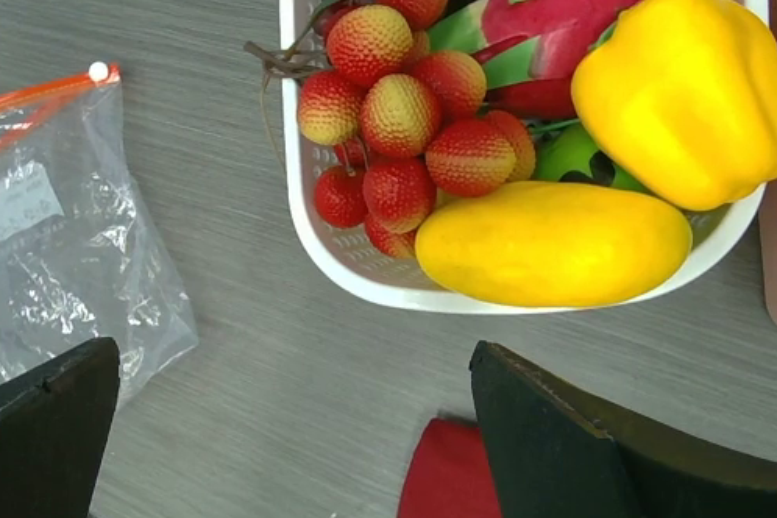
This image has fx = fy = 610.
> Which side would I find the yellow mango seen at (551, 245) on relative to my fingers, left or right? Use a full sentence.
Relative to the gripper, the yellow mango seen at (551, 245) is on the right.
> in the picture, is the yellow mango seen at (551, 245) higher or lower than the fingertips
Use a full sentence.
In the picture, the yellow mango seen at (551, 245) appears higher than the fingertips.
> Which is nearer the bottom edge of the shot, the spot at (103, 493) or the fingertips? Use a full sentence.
The spot at (103, 493) is nearer the bottom of the shot than the fingertips.
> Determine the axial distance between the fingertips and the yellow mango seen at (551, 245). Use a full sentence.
The fingertips would come level with the yellow mango seen at (551, 245) after a forward move of 9.8 cm.
